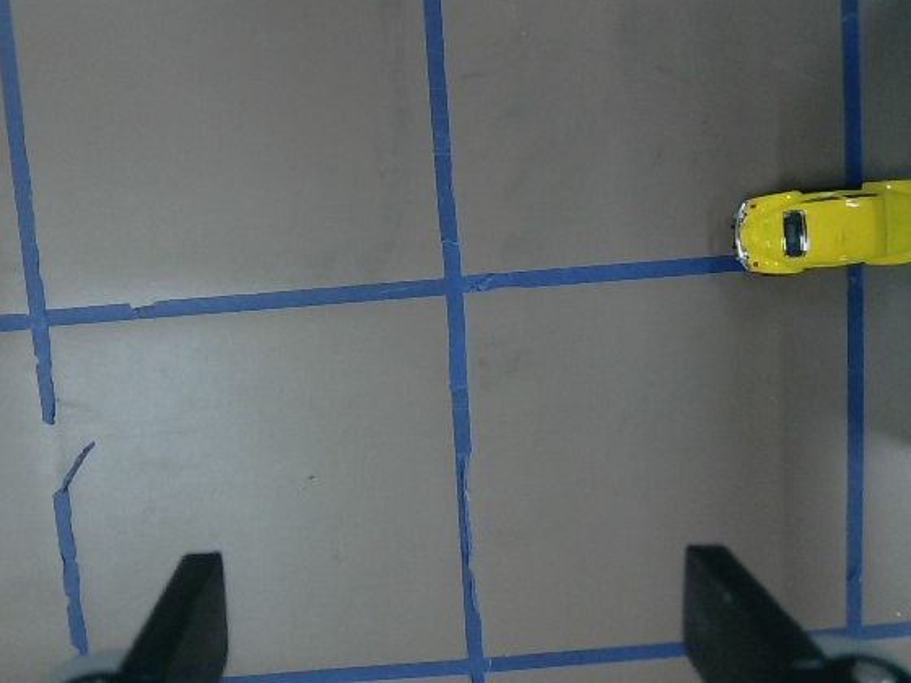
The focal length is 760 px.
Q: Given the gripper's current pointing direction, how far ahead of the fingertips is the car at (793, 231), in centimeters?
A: roughly 26.8 cm
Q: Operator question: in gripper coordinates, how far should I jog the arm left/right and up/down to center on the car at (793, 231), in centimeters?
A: 20.9 cm to the right; 6.2 cm up
